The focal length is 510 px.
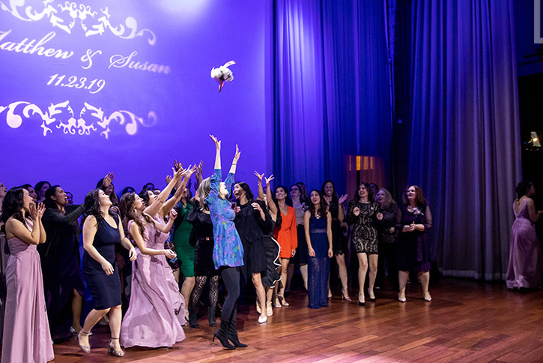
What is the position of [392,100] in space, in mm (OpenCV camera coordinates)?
(2516, -1697, 10519)

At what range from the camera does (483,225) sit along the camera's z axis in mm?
8687

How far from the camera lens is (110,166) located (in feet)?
22.2

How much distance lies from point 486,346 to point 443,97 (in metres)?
5.72

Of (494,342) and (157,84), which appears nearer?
(494,342)

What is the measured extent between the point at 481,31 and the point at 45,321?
26.3 ft

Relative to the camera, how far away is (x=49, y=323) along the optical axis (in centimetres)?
546

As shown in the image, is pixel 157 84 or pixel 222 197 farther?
pixel 157 84

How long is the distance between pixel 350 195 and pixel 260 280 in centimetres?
422

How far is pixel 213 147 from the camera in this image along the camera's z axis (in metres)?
7.77

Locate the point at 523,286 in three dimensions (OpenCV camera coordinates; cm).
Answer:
(369, 153, 745)

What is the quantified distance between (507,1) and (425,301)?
5.29 meters

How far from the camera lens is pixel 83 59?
6624 mm

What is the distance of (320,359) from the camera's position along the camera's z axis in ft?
14.2

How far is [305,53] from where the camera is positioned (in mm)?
9085

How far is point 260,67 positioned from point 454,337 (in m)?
5.30

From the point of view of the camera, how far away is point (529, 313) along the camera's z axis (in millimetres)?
5938

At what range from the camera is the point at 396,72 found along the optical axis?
10.4 m

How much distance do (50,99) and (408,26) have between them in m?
7.12

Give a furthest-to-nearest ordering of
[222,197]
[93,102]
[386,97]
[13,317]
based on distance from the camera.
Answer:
[386,97] → [93,102] → [222,197] → [13,317]

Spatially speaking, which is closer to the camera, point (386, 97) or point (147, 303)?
point (147, 303)

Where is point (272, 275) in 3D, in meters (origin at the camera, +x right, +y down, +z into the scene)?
(0.01, 1.12, 6.06)

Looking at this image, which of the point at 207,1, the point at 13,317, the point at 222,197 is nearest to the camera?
the point at 13,317
